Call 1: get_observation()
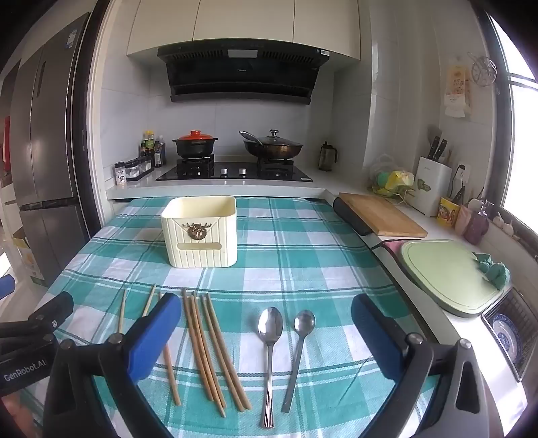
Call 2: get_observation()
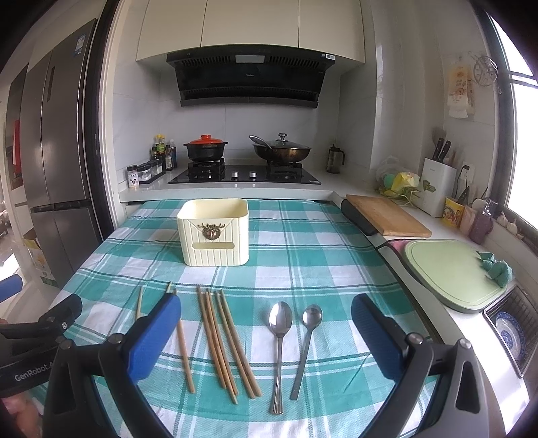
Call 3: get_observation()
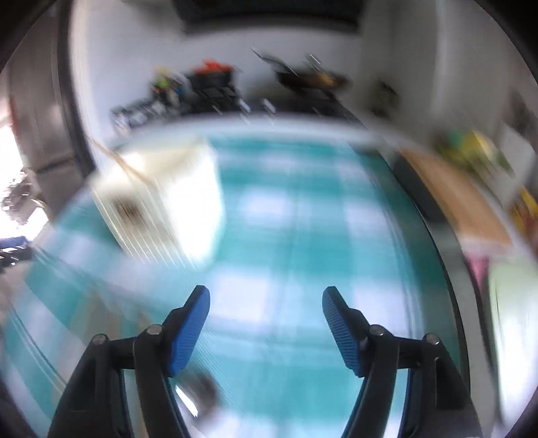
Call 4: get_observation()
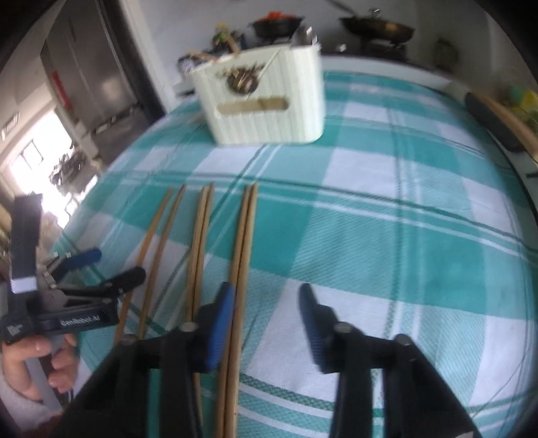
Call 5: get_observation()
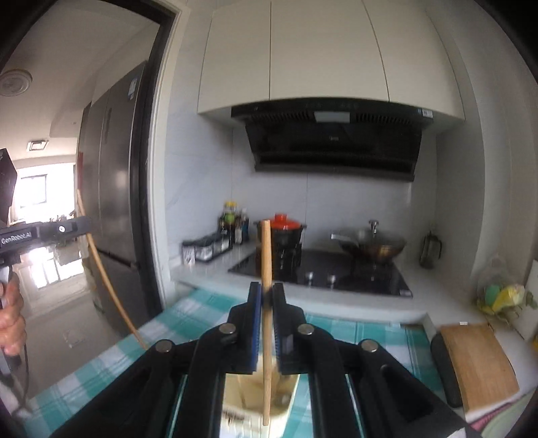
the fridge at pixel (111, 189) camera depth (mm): 859
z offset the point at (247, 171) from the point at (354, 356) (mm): 1189
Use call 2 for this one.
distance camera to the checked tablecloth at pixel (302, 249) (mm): 563
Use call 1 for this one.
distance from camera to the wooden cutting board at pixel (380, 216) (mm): 589
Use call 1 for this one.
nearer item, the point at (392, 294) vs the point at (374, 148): point at (392, 294)
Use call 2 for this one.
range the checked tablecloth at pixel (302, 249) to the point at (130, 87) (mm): 1165
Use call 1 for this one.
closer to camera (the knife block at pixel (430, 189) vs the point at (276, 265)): point at (276, 265)
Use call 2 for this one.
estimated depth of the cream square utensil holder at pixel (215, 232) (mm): 438
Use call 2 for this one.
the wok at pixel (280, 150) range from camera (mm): 971
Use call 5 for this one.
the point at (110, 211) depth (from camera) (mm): 901
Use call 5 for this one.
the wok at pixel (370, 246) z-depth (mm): 709
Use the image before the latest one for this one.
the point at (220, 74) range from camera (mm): 185
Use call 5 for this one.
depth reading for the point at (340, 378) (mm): 50
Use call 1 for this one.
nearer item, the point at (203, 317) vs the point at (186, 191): point at (203, 317)
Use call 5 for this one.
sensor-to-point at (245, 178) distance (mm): 1268
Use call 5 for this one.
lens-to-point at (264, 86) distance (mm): 734
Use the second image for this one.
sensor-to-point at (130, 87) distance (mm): 713
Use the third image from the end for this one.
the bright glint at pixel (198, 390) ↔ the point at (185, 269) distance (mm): 163
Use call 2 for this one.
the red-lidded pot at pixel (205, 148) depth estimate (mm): 1001
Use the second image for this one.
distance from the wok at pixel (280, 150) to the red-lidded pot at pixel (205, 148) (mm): 399
